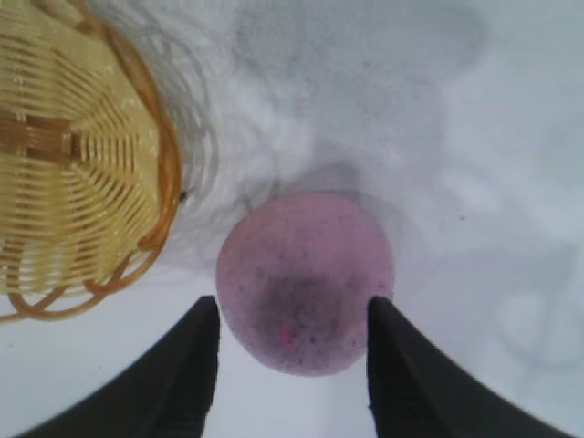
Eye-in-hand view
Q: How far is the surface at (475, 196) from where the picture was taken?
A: approx. 0.160 meters
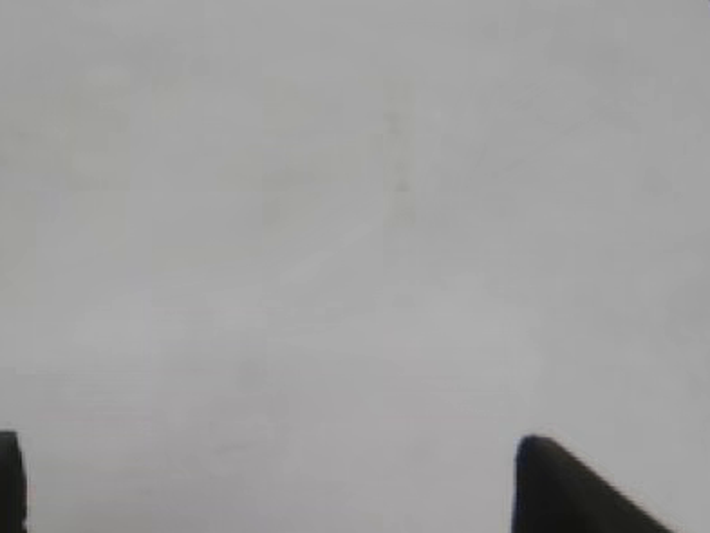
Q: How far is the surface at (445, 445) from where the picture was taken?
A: approx. 0.365 meters
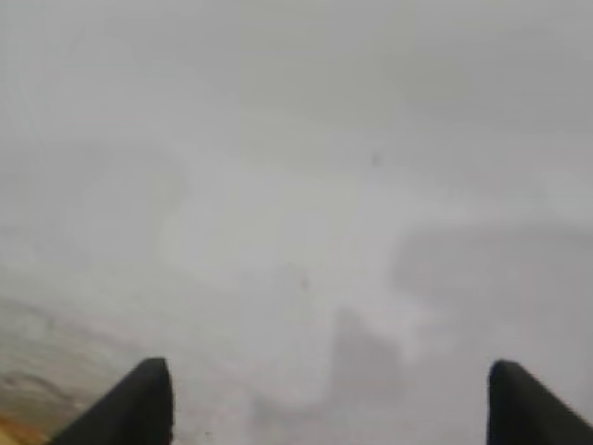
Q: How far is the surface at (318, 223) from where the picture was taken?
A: approx. 0.249 meters
